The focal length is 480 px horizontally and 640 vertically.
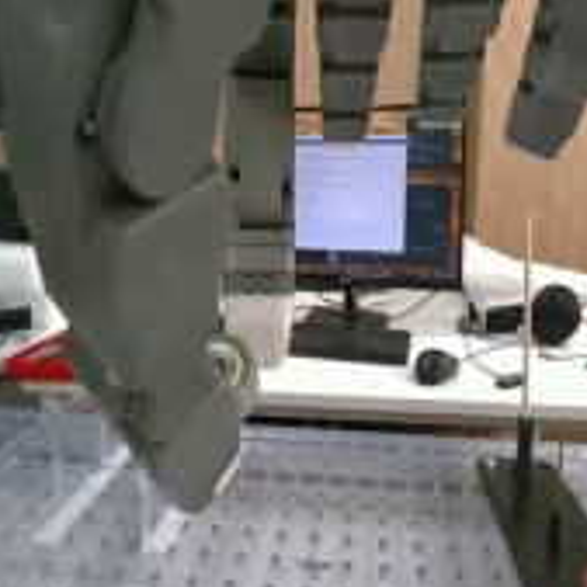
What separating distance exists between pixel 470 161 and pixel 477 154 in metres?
0.093

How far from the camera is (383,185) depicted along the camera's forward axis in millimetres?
1093

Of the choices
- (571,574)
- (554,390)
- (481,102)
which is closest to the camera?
(571,574)

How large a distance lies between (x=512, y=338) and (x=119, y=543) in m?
0.938

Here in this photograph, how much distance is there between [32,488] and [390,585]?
0.291 meters

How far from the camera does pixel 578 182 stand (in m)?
2.365

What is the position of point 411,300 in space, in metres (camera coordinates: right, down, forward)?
(0.336, 0.015, 1.332)

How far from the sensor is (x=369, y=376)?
842 millimetres

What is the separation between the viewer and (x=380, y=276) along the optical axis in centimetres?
109.2

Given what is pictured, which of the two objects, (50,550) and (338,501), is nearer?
(50,550)

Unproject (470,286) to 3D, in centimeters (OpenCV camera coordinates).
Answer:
(42.5, -1.2, 111.5)

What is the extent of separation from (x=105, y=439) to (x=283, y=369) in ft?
1.463

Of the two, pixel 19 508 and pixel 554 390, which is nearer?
pixel 19 508

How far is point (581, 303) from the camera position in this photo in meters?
1.065

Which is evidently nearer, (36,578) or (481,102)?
(36,578)

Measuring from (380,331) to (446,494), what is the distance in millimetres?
657

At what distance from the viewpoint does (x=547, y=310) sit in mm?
992

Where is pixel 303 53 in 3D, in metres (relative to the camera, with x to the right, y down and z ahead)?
(0.062, -1.026, 2.712)

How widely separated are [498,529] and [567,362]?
676mm

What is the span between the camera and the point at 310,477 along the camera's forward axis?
1.358 ft

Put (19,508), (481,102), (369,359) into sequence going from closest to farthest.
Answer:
(19,508) < (369,359) < (481,102)

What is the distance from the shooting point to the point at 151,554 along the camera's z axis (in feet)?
1.065

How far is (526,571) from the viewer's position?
0.293m
